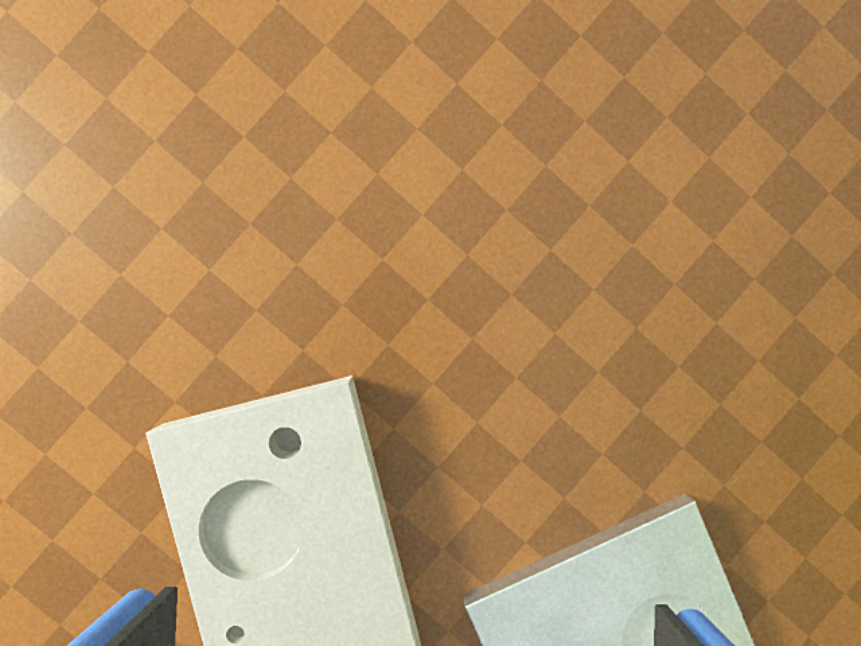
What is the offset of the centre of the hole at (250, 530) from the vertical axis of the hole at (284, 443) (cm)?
3.0

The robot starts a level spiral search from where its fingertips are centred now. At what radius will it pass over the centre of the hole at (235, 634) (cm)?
7.3

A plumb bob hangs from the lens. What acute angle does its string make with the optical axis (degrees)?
4

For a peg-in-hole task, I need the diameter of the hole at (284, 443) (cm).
1.0

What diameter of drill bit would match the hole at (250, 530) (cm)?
3.3

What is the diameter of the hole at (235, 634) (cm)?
0.6

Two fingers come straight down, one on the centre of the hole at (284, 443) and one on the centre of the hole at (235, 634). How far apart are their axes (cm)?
6.4

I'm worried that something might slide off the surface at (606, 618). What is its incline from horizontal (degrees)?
0

